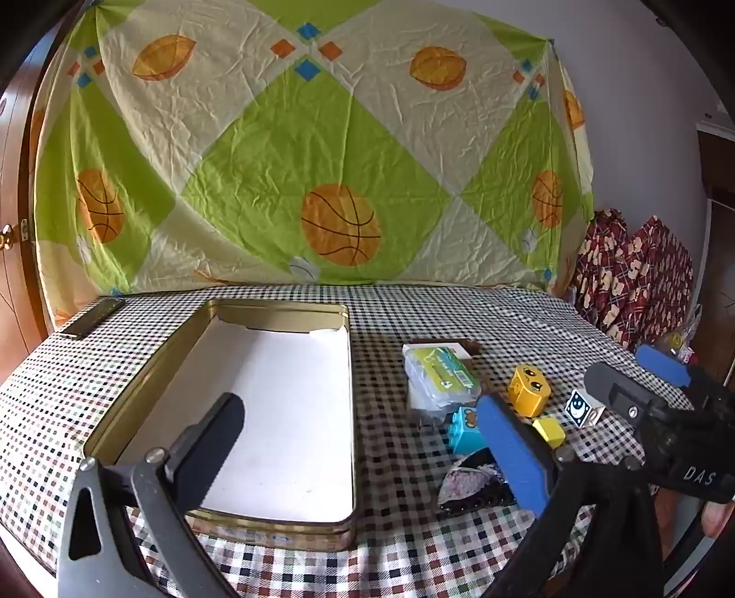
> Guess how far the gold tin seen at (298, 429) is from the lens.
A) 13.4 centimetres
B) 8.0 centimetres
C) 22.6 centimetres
C
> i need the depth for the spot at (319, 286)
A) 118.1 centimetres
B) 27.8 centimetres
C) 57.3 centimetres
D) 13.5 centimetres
C
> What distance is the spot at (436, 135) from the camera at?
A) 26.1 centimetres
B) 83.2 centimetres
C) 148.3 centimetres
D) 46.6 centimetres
D
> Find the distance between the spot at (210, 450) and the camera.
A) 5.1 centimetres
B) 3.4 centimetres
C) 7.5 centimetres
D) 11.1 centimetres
C
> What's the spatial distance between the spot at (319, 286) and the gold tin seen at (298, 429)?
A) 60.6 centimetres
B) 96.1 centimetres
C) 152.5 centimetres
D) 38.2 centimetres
D
